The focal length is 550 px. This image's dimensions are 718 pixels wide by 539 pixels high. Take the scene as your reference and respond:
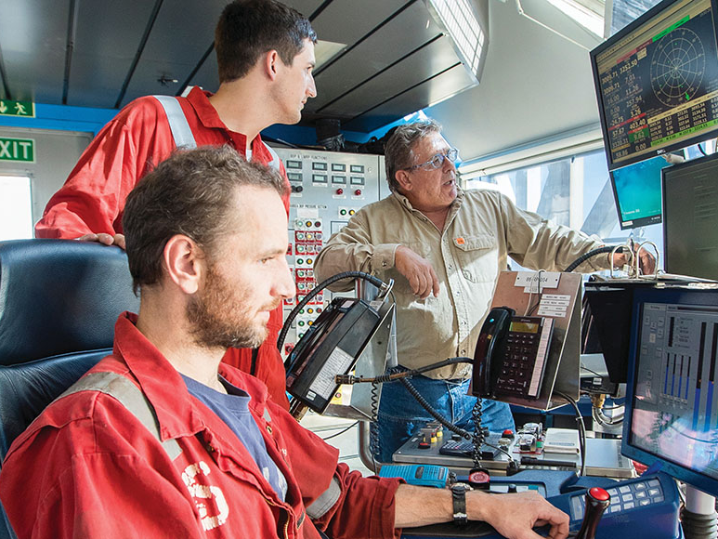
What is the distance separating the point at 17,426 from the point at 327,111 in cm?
387

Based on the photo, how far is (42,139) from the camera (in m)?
4.18

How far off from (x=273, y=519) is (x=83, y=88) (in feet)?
12.3

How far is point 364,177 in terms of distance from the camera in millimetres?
4292

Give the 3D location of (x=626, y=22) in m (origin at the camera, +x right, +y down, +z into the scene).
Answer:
(1.03, -0.95, 2.06)

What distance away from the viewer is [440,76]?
11.6 ft

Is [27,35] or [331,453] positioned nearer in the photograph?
[331,453]

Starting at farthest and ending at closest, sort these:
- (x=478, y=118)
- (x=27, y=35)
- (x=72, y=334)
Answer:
(x=478, y=118) → (x=27, y=35) → (x=72, y=334)

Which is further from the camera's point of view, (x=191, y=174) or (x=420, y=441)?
(x=420, y=441)

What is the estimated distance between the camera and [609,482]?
107 cm

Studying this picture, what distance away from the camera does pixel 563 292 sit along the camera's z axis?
3.74 feet

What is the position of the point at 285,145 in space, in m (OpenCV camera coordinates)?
(-0.54, -0.92, 4.08)

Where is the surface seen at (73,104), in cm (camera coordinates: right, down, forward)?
(-211, -123, 416)

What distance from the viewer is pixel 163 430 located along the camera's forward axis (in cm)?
77

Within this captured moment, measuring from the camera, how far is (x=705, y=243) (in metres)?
1.23

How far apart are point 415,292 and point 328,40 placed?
2.07 meters

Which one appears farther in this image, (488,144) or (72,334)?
(488,144)

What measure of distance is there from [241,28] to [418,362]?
119cm

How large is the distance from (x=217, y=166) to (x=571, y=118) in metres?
2.79

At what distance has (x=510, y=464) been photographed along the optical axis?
119 centimetres

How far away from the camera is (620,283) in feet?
3.44

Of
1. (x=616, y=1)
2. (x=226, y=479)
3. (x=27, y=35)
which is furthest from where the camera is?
(x=27, y=35)

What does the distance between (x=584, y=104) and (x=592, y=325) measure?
2.23 meters
